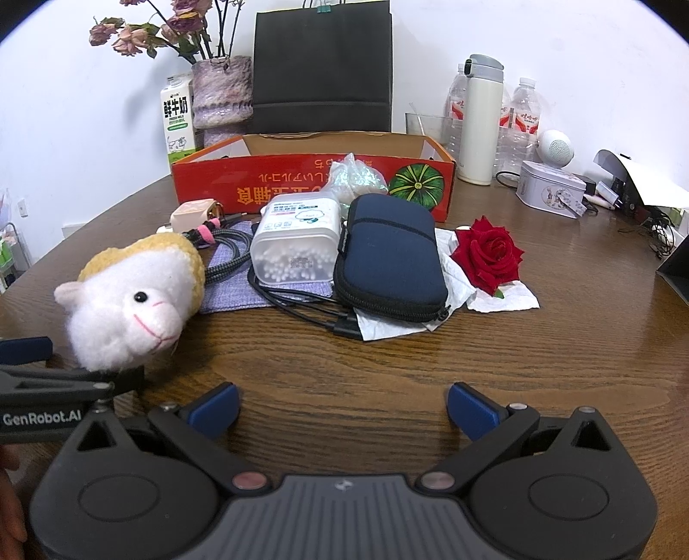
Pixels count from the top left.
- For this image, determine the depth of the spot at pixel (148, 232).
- 332 millimetres.
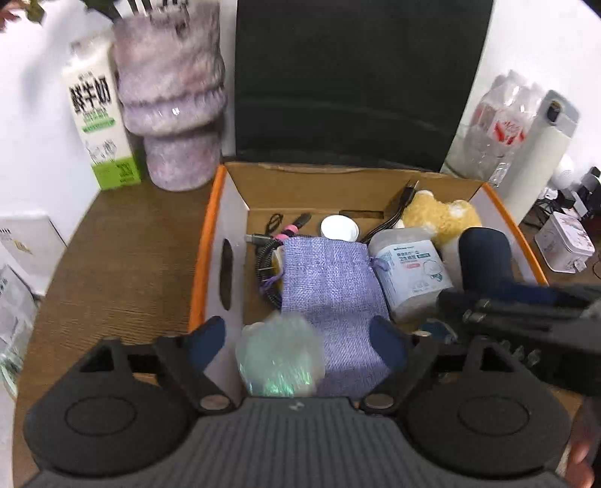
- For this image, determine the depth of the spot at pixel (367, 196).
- 312 millimetres.
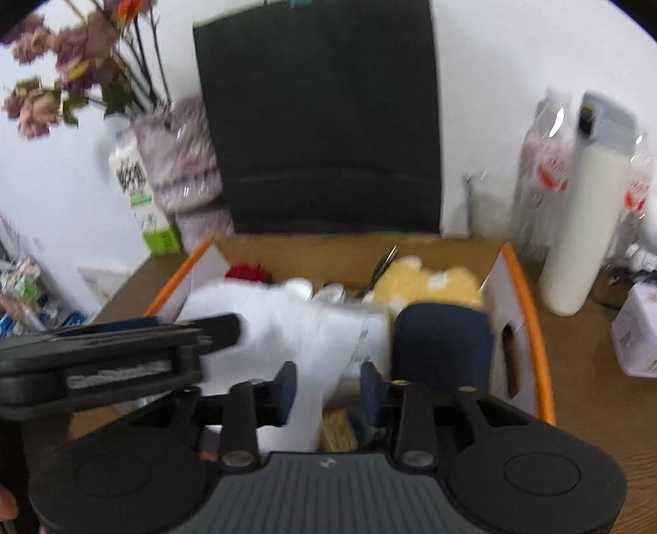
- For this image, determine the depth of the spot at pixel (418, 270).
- 272 millimetres.
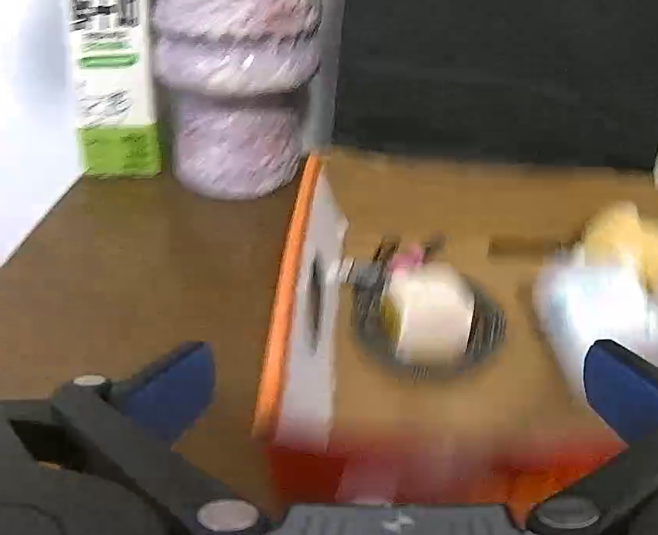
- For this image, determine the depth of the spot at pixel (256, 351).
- 338 millimetres.
